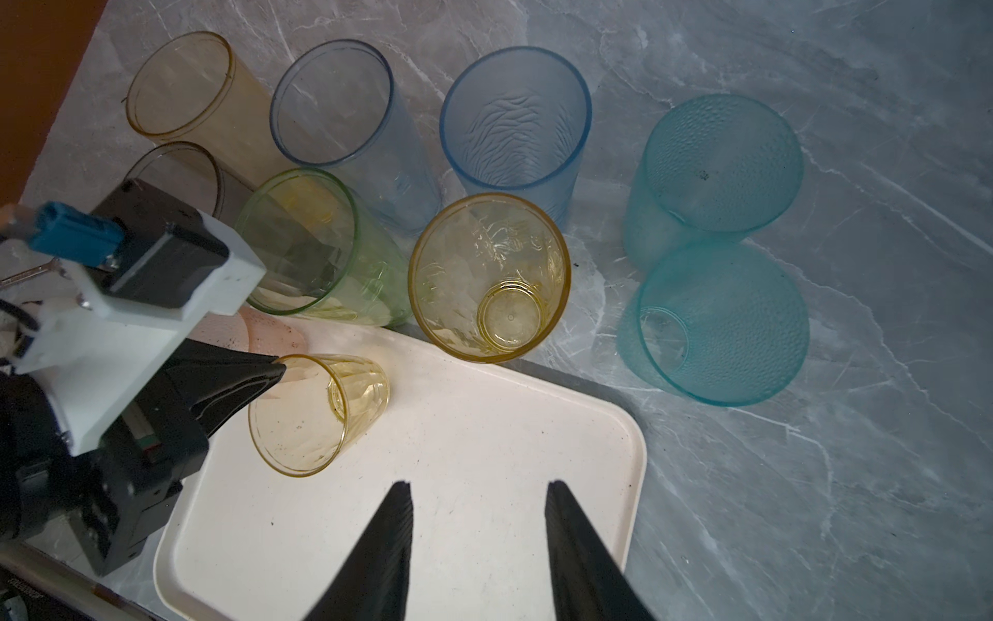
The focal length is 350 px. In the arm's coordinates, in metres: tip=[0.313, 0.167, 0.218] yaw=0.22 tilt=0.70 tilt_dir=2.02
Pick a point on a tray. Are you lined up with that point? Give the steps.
Tray: at (481, 432)
Spot straight below the gripper: (527, 420)
Offset right in the image ≈ -0.039 m
Offset up in the image ≈ -0.010 m
Image right, in the arm's axes = (cos(yaw), sin(yaw)) = (cos(0.22), sin(0.22)) = (0.976, 0.218)
Image up, in the arm's axes = (-sin(yaw), cos(yaw)) = (-0.218, 0.976)
Move = offset right · image right + offset up · image up = -0.039 · (0.976, 0.218) + (-0.010) · (-0.218, 0.976) = (-0.036, -0.018) m
Target = tip + move = (0.313, 0.167) + (-0.036, -0.018) = (0.277, 0.149) m
Distance to move = √((-0.036)² + (-0.018)²) = 0.040 m
Lined up (within 0.02 m)? 0.040 ≥ 0.02, so no
